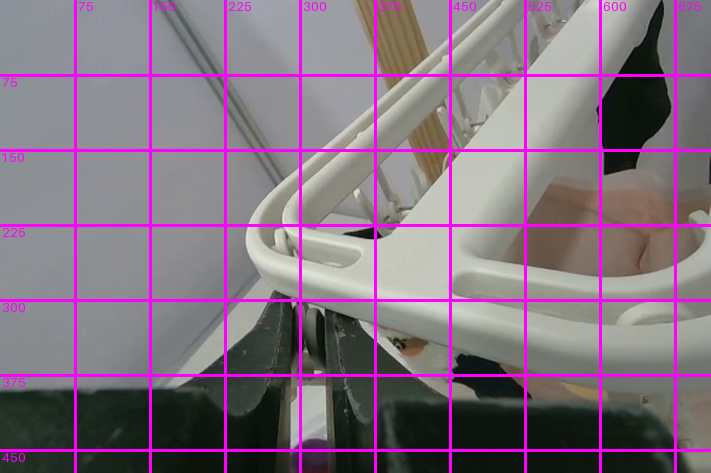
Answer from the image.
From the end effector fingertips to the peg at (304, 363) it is 24 mm.
